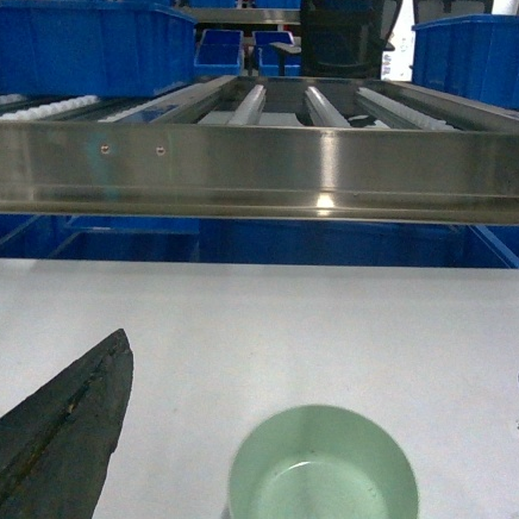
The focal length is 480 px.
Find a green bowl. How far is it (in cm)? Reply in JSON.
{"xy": [321, 481], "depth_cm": 34.4}
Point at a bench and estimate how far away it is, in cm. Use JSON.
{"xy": [252, 318], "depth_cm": 51.3}
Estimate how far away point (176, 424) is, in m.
0.391
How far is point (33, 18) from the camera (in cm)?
90.4
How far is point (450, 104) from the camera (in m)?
0.892
